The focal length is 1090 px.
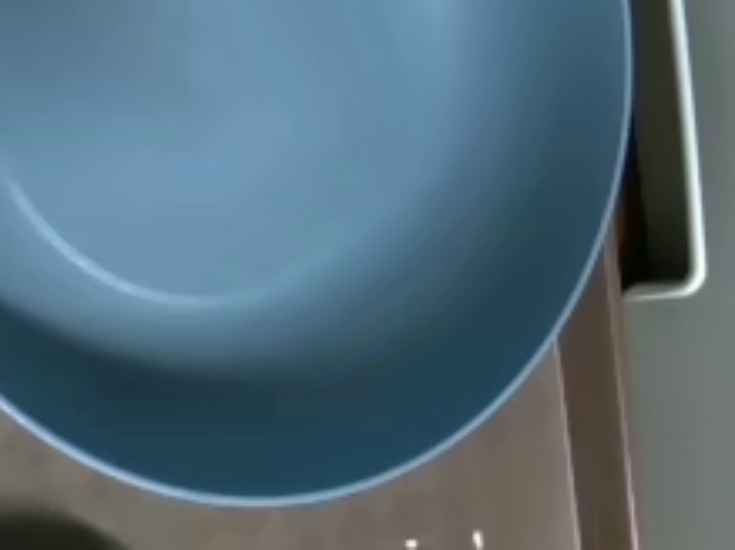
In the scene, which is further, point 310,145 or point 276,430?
point 310,145

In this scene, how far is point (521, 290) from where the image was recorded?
0.951 feet

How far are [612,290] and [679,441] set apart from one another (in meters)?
0.053

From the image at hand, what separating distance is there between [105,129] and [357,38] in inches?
3.03

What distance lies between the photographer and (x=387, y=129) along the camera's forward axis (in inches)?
12.04

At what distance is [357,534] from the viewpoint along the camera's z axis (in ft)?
1.011

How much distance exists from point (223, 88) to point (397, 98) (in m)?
0.053

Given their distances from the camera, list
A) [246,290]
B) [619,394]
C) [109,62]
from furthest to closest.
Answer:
[619,394]
[246,290]
[109,62]

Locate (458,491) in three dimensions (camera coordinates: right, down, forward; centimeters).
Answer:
(2.6, 6.5, 32.9)

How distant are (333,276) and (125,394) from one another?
0.234ft

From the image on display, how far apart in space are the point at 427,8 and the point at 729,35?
84 mm

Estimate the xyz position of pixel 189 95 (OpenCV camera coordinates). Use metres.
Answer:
(-0.045, -0.045, 0.273)

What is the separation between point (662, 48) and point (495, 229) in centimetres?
8.1

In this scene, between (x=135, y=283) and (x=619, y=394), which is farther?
(x=619, y=394)

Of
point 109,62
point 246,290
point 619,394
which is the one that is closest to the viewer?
point 109,62

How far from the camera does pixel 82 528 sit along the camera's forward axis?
0.853ft

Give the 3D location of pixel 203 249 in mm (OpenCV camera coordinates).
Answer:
(-42, -6, 276)

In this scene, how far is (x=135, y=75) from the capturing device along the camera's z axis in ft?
0.868

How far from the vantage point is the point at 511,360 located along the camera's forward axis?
278 millimetres

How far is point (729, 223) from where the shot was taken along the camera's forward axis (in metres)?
0.330

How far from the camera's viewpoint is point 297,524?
296 mm

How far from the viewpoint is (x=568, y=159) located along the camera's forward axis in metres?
0.297

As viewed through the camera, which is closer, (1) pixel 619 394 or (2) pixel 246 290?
(2) pixel 246 290
